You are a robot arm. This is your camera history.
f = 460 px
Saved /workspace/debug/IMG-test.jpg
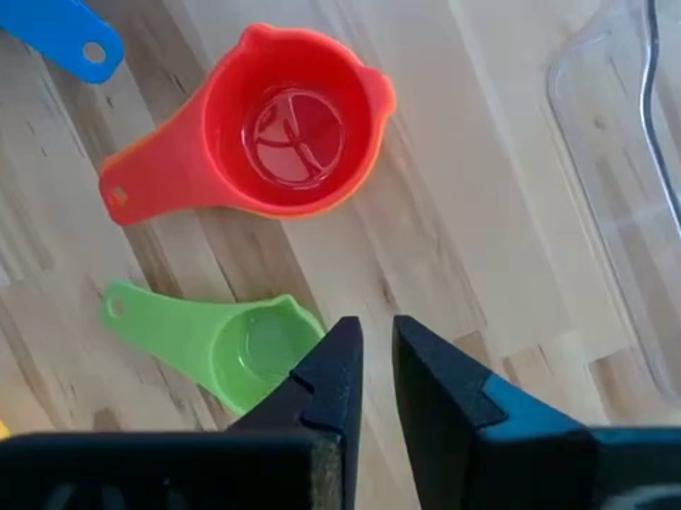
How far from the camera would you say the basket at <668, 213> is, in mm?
The distance from the camera to the basket at <668, 213> is 264 mm.
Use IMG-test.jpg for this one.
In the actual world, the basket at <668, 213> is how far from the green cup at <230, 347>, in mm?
The actual distance between the basket at <668, 213> and the green cup at <230, 347> is close to 262 mm.
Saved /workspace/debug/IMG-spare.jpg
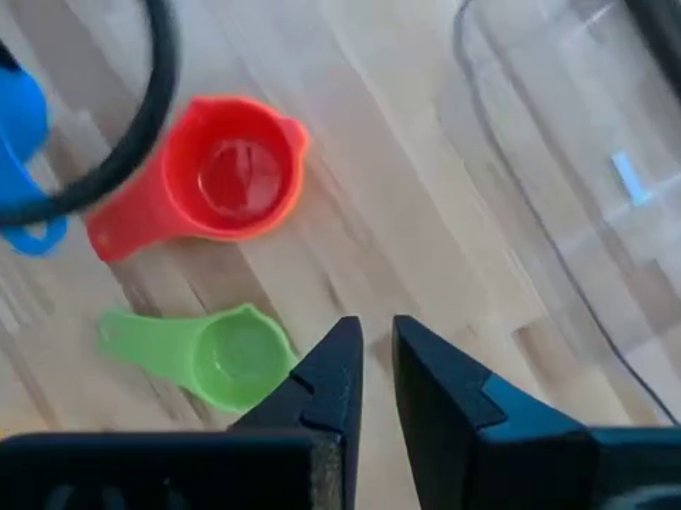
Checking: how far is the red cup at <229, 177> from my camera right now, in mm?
The red cup at <229, 177> has a depth from the camera of 311 mm.
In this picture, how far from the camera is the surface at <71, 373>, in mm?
The estimated depth of the surface at <71, 373> from the camera is 329 mm.
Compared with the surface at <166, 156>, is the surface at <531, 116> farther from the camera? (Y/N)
Y
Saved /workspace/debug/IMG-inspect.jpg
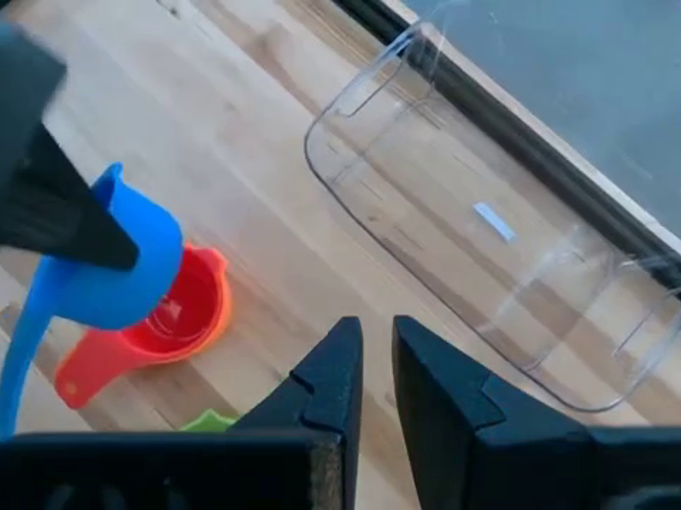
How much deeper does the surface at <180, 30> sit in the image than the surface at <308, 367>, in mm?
In this image, the surface at <180, 30> is behind the surface at <308, 367> by roughly 347 mm.
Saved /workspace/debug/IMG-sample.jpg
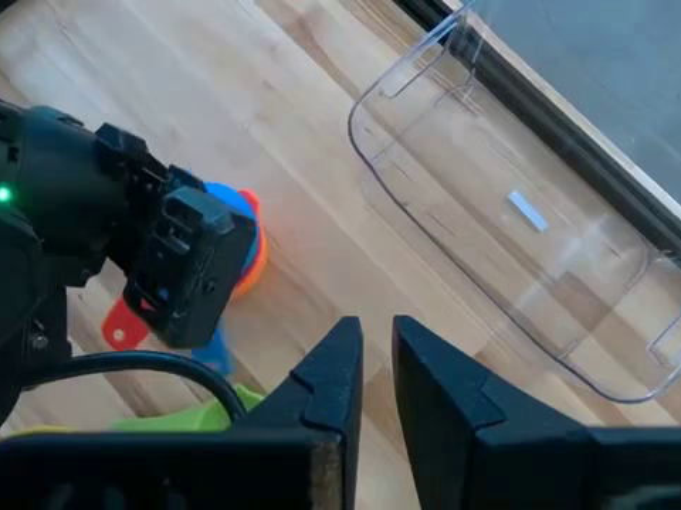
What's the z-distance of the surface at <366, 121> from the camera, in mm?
The surface at <366, 121> sits 408 mm from the camera.
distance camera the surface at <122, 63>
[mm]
The distance from the camera to the surface at <122, 63> is 415 mm.
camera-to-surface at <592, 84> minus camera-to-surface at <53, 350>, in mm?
Along the optical axis, the surface at <592, 84> lies beyond the surface at <53, 350> by 231 mm.
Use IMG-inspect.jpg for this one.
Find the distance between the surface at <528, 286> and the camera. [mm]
Measured from the camera, the surface at <528, 286> is 388 mm away.
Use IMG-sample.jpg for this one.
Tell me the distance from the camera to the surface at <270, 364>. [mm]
Measured from the camera, the surface at <270, 364> is 370 mm away.
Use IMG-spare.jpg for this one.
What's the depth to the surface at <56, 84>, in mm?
The camera sees the surface at <56, 84> at a depth of 325 mm.
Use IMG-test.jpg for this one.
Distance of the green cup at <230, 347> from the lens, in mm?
The green cup at <230, 347> is at a depth of 256 mm.
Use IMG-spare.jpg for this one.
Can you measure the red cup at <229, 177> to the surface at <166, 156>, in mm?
From the red cup at <229, 177> to the surface at <166, 156> it is 51 mm.
